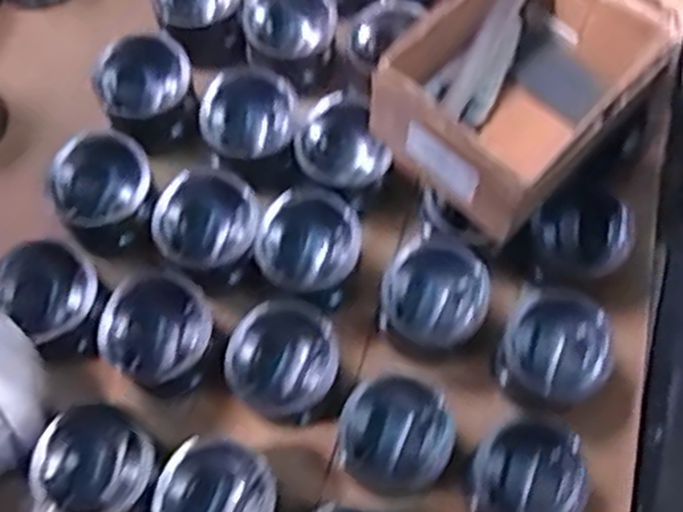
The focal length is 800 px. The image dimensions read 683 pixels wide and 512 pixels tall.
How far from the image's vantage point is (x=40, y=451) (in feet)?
1.912

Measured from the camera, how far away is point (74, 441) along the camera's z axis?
0.605 metres

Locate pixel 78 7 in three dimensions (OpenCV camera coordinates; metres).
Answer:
(-0.265, -0.251, 0.818)

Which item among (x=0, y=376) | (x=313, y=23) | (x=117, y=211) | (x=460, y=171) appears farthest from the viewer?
(x=313, y=23)

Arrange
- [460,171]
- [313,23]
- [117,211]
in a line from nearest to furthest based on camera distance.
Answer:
[460,171], [117,211], [313,23]

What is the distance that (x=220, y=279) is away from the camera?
68.7 centimetres

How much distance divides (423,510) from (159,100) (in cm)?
42.8

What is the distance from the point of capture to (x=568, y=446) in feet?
1.940

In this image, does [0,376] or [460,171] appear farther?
[460,171]

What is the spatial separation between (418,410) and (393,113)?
0.230 meters

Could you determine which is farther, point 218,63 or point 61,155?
point 218,63

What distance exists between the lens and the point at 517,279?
2.320ft

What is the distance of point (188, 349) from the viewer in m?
0.635

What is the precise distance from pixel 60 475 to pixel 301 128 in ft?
1.105

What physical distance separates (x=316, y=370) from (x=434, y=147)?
19.2cm

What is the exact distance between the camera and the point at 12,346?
514 mm

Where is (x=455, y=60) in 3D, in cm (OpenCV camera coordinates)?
(9.5, -16.2, 66.4)

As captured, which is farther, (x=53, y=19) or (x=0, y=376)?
(x=53, y=19)

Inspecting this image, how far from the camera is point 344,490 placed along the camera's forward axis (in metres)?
0.633

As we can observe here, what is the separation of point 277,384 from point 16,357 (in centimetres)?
19.9

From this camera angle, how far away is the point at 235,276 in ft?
2.183

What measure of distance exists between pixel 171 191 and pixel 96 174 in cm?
9.1

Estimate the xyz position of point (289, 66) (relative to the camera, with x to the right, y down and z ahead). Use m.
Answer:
(-0.048, -0.175, 0.743)
